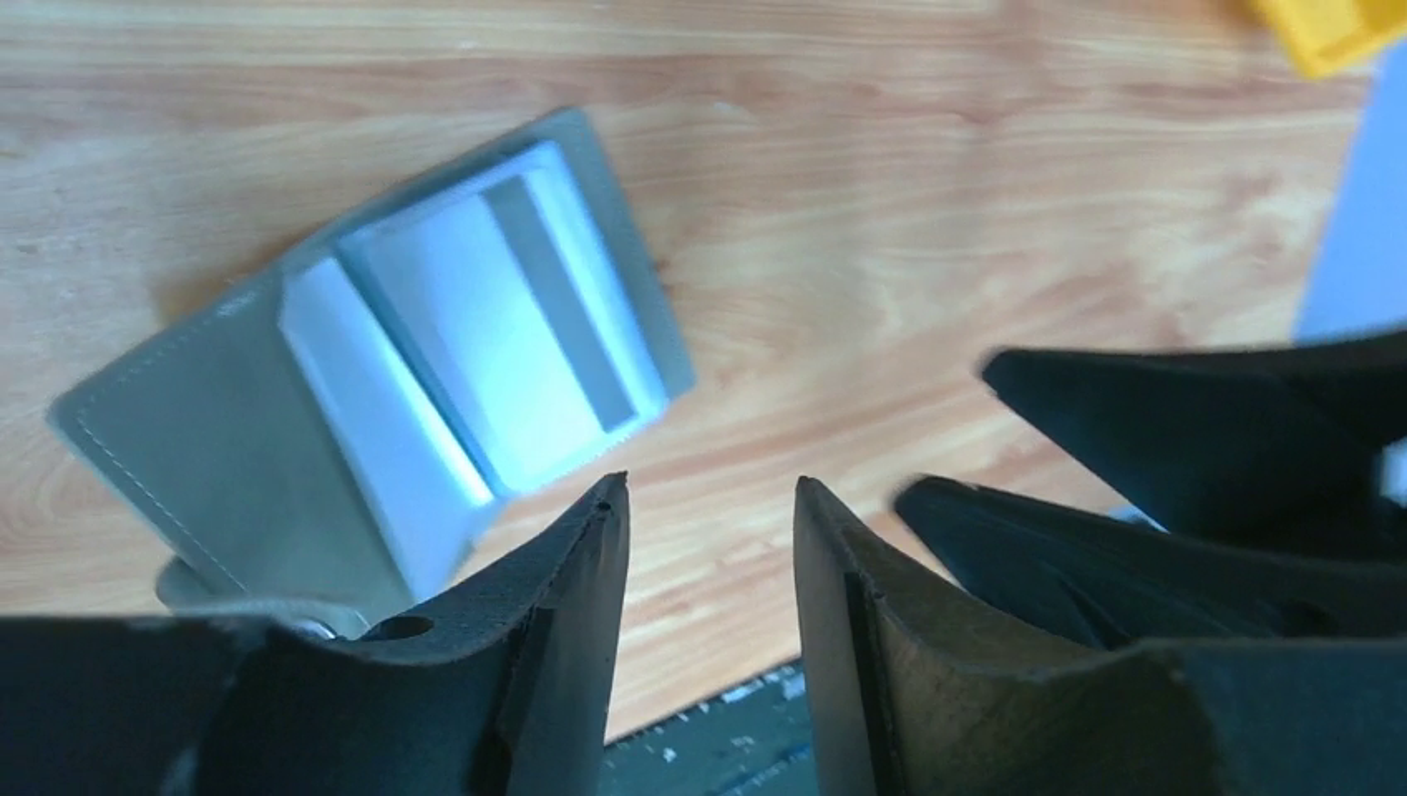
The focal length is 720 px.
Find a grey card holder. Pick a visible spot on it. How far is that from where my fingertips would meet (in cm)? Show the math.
Where the fingertips would meet: at (709, 489), depth ≈ 14.9 cm
Grey card holder: at (447, 349), depth ≈ 20.7 cm
Ahead = object depth − fingertip depth = 20.7 − 14.9 = 5.8 cm
Right of the fingertips ≈ -7.6 cm
Down from the fingertips ≈ -3.4 cm
Straight-line distance = √(ahead² + right² + down²) = √(5.8² + (-7.6)² + (-3.4)²) = 10.1 cm
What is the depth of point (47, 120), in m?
0.16
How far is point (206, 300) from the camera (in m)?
0.18
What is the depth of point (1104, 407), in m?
0.20
